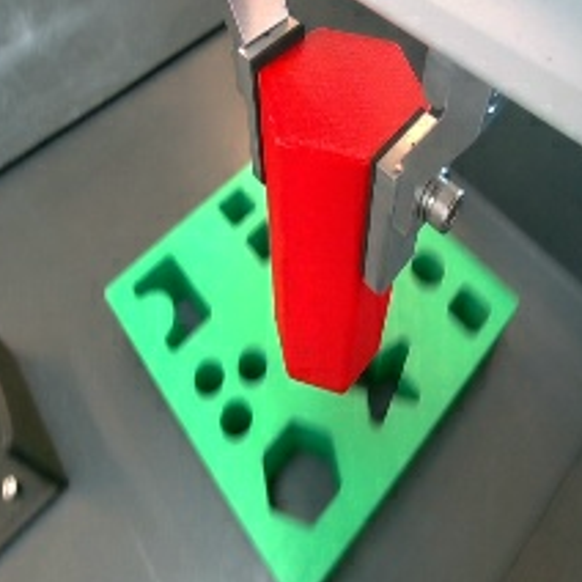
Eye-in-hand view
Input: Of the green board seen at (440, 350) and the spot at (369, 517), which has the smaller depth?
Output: the spot at (369, 517)
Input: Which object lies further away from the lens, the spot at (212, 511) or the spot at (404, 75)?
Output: the spot at (212, 511)
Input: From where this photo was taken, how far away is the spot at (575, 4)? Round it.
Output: 6 cm
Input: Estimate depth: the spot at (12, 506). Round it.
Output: 32 cm
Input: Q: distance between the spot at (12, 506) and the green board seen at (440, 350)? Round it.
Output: 32 cm
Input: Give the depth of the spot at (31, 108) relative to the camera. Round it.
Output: 48 cm
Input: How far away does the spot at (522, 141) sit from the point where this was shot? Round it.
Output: 37 cm
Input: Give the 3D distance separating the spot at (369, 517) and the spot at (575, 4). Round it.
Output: 24 cm
